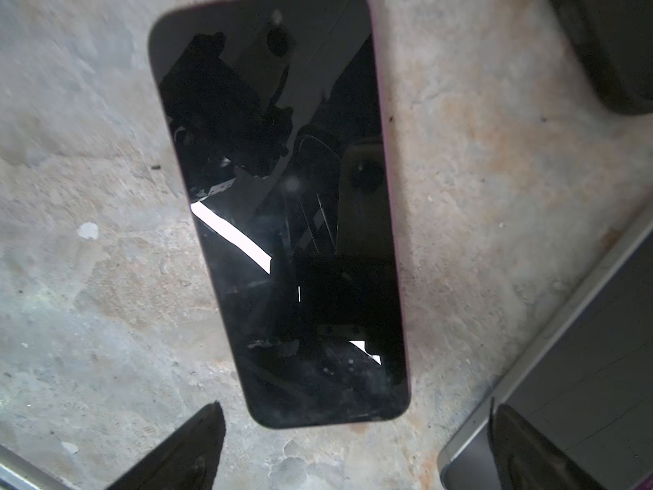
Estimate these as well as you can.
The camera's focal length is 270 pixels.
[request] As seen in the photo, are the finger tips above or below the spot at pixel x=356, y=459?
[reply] In the photo, the finger tips are above the spot at pixel x=356, y=459.
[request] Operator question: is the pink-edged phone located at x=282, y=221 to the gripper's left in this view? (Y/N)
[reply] Y
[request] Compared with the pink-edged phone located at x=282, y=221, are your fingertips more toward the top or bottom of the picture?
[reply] The fingertips are nearer the bottom of the picture than the pink-edged phone located at x=282, y=221.
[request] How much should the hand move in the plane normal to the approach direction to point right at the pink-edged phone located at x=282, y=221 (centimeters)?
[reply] It's 2.3 cm to the left and 5.6 cm up in the gripper's frame.
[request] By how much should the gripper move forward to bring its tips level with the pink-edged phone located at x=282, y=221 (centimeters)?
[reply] Looks like 3.3 cm.
